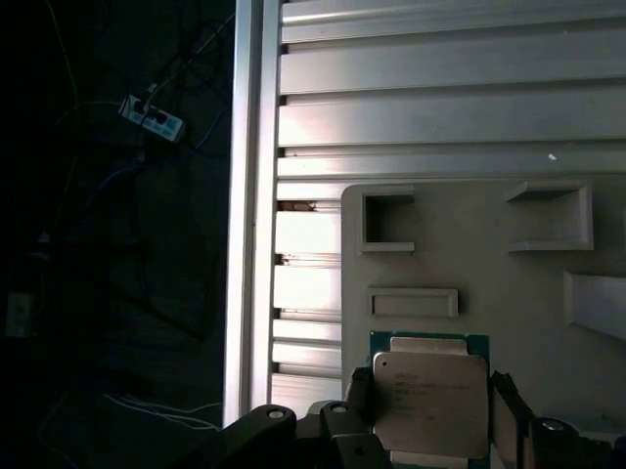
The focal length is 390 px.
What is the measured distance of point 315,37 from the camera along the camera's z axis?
0.281m

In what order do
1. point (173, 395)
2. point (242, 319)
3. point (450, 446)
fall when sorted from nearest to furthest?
point (450, 446) < point (242, 319) < point (173, 395)

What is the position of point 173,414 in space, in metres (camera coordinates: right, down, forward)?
(-0.420, 0.527, 1.174)

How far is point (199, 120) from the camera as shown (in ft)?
3.913

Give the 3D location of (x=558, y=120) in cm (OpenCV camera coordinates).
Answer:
(15.6, -7.7, 24.3)

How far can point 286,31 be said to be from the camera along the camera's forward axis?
0.285 meters

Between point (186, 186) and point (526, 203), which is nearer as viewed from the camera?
point (526, 203)

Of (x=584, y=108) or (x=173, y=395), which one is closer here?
(x=584, y=108)

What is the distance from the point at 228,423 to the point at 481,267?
0.690 ft

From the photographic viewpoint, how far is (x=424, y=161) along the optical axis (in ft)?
0.861

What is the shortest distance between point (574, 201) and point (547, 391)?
115mm

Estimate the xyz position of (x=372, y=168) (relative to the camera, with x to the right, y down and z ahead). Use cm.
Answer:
(4.2, -5.1, 27.0)

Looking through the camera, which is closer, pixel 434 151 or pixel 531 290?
pixel 531 290

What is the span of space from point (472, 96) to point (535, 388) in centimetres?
19.0

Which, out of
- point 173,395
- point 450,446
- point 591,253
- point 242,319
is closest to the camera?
point 450,446

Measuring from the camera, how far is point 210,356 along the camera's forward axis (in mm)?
1142

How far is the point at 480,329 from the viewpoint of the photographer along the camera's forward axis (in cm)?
24.4

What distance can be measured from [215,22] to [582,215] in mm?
1264

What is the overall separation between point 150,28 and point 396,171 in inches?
51.55

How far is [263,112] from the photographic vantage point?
0.285 metres

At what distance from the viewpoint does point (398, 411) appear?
0.139m

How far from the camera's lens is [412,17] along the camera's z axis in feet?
0.880

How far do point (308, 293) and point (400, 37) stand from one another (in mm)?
191
